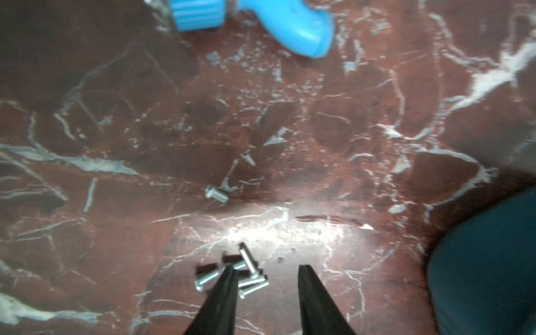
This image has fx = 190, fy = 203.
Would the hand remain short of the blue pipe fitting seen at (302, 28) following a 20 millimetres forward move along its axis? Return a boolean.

True

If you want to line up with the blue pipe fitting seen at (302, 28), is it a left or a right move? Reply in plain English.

Pretty sure it's right.

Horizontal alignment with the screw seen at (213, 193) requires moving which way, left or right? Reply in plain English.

For the screw seen at (213, 193), it's left.

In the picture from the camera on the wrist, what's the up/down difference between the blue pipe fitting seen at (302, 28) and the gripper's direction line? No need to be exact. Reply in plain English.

A correction of 103 millimetres up.

